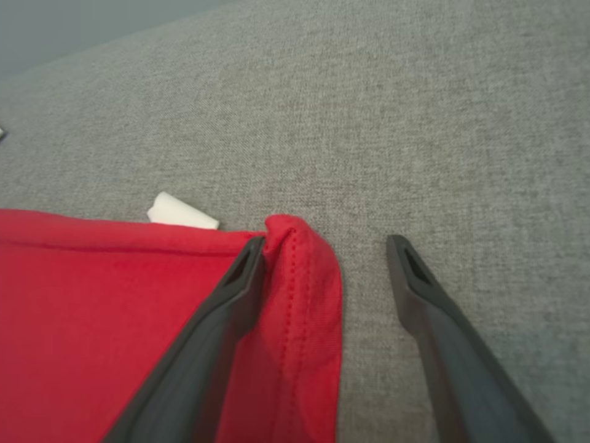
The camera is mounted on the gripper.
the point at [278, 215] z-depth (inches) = 4
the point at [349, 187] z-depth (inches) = 4
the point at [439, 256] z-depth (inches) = 3
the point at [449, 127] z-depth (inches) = 4
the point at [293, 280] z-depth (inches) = 4
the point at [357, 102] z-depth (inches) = 4
